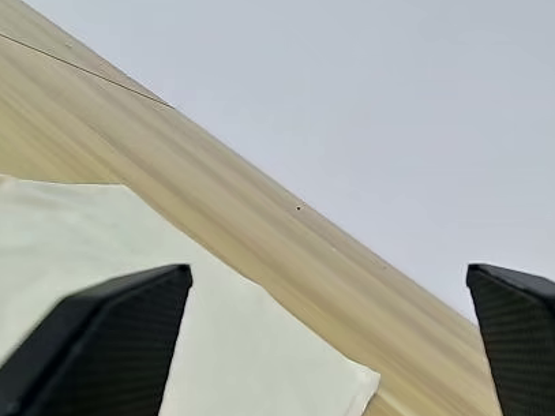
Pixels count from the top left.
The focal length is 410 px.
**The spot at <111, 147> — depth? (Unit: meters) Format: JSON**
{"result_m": 0.442}

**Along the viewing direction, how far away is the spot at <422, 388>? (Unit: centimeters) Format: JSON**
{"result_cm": 35.8}

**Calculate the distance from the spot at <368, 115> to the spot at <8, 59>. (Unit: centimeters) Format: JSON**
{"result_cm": 43.9}

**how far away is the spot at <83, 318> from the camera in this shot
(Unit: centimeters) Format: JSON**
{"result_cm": 6.3}

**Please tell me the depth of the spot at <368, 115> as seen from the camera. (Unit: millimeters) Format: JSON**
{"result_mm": 580}

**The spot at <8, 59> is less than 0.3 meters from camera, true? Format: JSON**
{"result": false}

